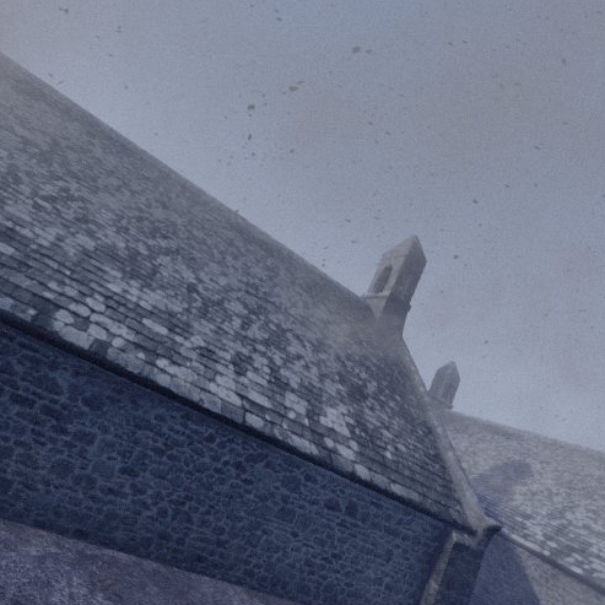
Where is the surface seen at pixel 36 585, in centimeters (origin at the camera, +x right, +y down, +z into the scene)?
(-352, 375, 491)

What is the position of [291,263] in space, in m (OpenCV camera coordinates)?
(-0.46, -1.49, 15.01)

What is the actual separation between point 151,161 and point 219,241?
3.92 m

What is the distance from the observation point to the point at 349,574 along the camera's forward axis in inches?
352

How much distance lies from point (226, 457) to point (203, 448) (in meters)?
0.52

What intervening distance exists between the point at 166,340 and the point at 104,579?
4028mm

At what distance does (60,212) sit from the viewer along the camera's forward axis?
27.0ft

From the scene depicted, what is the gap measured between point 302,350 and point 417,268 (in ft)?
29.5

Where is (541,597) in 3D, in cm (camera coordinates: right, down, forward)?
(948, 1175, 1621)

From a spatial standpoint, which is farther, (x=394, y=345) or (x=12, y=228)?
(x=394, y=345)

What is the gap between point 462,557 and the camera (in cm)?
1013

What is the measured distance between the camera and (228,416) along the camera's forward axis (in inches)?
296

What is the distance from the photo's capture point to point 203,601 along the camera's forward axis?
6.53 m

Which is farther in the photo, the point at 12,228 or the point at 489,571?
the point at 489,571

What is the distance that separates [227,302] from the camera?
1018cm

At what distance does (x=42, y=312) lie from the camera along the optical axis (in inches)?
248

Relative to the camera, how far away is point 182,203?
12.6 m

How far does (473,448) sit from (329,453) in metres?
20.7

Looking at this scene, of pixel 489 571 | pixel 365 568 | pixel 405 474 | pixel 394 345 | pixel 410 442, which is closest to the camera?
pixel 365 568

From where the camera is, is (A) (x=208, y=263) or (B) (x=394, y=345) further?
(B) (x=394, y=345)

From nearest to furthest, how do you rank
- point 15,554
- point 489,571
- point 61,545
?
1. point 15,554
2. point 61,545
3. point 489,571

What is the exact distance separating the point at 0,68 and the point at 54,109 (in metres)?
1.78

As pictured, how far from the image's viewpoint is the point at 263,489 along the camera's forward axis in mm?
8019
